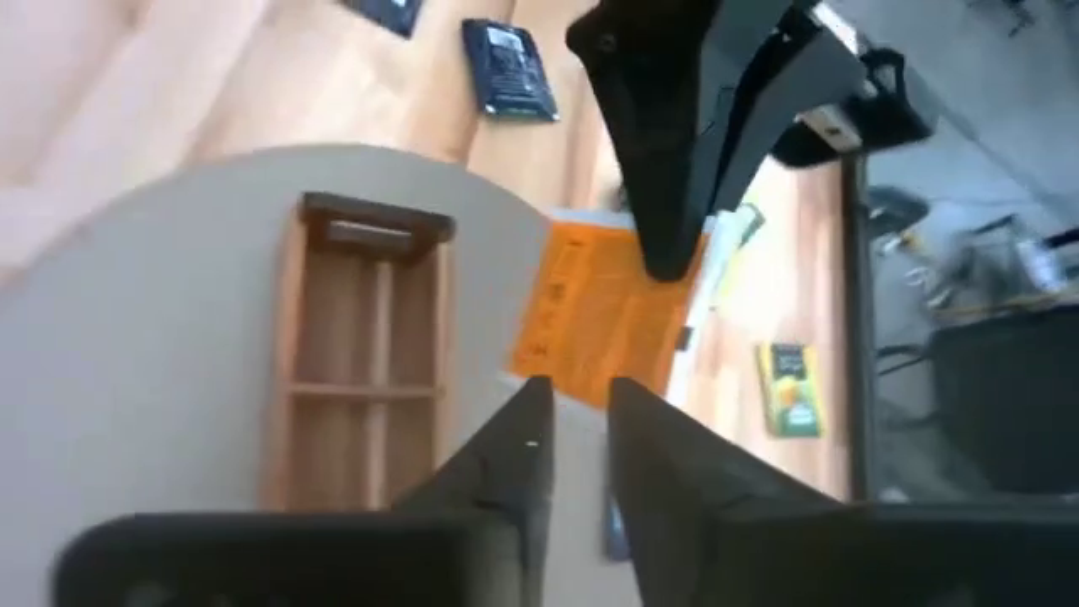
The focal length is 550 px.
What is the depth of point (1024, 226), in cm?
261.8
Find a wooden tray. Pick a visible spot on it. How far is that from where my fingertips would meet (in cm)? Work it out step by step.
Where the fingertips would meet: at (588, 400), depth ≈ 10.9 cm
Wooden tray: at (365, 272), depth ≈ 29.2 cm
Ahead = object depth − fingertip depth = 29.2 − 10.9 = 18.3 cm
Right of the fingertips ≈ -10.2 cm
Down from the fingertips ≈ -3.7 cm
Total distance = √(ahead² + right² + down²) = √(18.3² + (-10.2)² + (-3.7)²) = 21.3 cm
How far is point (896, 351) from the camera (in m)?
1.91
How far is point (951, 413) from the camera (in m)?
1.89
